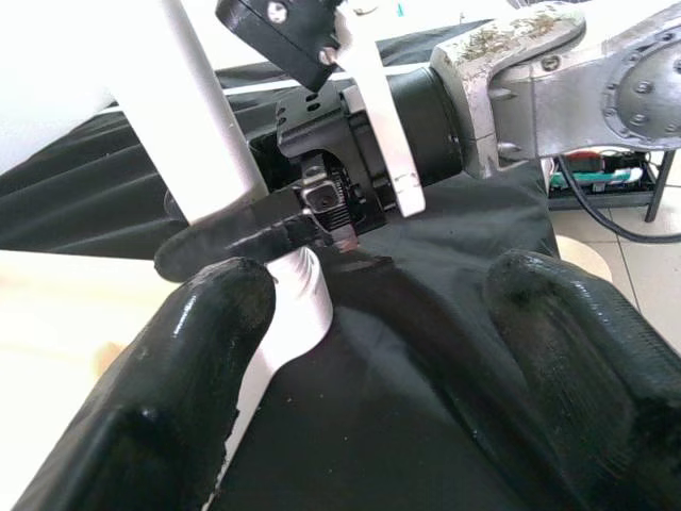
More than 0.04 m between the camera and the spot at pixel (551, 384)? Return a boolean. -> True
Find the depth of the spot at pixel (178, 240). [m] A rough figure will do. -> Around 0.16 m.
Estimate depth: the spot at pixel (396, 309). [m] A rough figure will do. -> 0.24 m.
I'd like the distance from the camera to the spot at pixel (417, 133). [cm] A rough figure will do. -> Around 16 cm.
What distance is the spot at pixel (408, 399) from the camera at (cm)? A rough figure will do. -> Roughly 20 cm from the viewpoint.
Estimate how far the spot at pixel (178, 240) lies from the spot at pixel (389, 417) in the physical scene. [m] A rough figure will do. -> 0.12 m or so.
